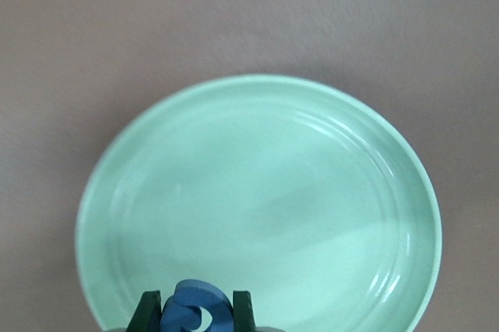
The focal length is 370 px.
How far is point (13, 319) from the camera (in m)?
0.241
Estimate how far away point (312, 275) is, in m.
0.221
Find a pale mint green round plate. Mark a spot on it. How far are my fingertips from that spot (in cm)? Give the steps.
Where the fingertips would meet: pixel (195, 310), depth ≈ 16.4 cm
Pale mint green round plate: pixel (267, 185), depth ≈ 21.0 cm
Forward = object depth - fingertip depth = 21.0 - 16.4 = 4.6 cm
Right of the fingertips ≈ 3.8 cm
Down from the fingertips ≈ -5.5 cm
Distance = sqrt(forward^2 + right^2 + down^2) = sqrt(4.6^2 + 3.8^2 + (-5.5)^2) = 8.1 cm
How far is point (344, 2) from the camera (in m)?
0.188
